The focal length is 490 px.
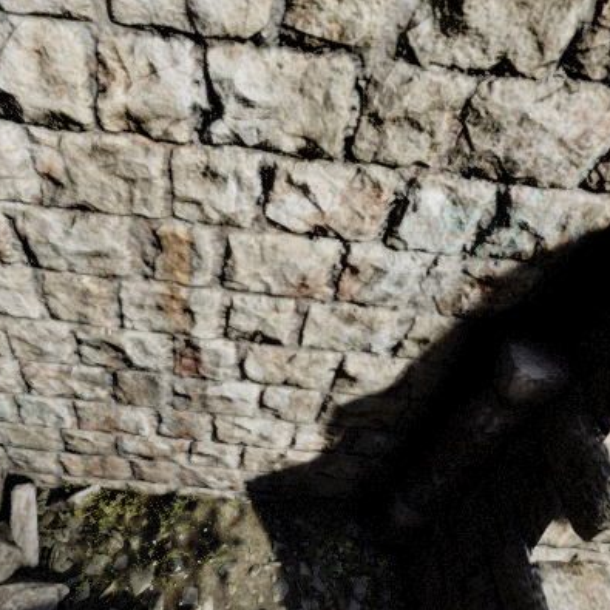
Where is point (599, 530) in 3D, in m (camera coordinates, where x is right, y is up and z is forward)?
(1.46, -1.12, 2.79)

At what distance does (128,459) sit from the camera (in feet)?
14.8

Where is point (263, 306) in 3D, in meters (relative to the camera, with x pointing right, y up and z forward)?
(-0.27, 0.00, 3.02)

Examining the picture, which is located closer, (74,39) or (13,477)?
(74,39)

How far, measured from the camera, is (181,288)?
2.88m

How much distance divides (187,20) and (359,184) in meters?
1.06

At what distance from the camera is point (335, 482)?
4.87 m

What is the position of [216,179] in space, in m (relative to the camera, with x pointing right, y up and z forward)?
(-0.44, 0.62, 2.34)

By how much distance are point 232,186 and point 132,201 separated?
20.8 inches

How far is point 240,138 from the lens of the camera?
218 centimetres

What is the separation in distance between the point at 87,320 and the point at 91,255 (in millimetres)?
594

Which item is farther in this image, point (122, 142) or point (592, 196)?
point (592, 196)

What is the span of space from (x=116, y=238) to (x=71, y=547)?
3646 millimetres

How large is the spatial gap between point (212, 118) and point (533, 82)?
1.33m

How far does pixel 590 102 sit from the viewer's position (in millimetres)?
2149

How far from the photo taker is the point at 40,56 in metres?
1.85

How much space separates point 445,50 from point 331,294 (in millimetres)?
1433

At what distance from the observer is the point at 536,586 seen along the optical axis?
10.5 feet

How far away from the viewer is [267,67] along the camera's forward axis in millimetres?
1950

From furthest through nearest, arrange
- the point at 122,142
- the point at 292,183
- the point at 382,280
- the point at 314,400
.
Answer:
1. the point at 314,400
2. the point at 382,280
3. the point at 292,183
4. the point at 122,142

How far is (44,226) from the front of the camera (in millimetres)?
2496

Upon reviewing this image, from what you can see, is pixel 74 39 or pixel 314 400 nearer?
pixel 74 39

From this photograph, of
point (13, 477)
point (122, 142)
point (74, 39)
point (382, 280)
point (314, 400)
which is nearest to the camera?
point (74, 39)
